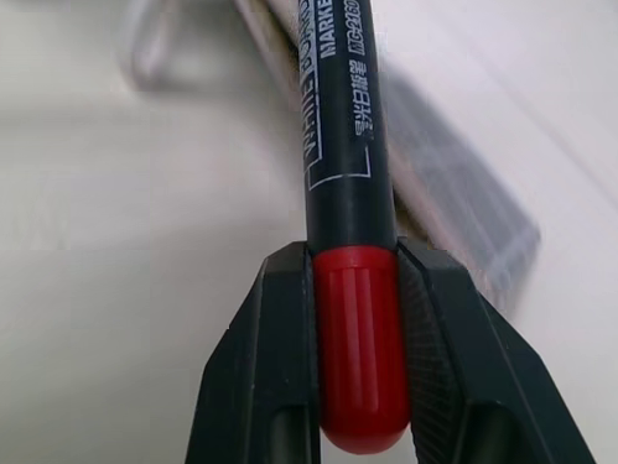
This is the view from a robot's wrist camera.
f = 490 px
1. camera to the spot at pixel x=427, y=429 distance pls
69 millimeters
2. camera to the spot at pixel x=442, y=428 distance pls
64 millimeters
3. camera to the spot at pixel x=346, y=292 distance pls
82 millimeters
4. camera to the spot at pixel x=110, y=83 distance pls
201 millimeters
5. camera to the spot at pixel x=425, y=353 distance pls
70 millimeters
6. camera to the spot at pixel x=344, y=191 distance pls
93 millimeters
